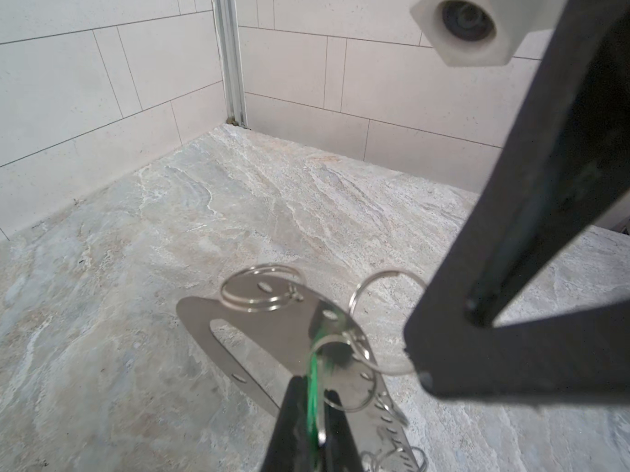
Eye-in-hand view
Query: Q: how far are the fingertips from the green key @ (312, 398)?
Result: 1.0 cm
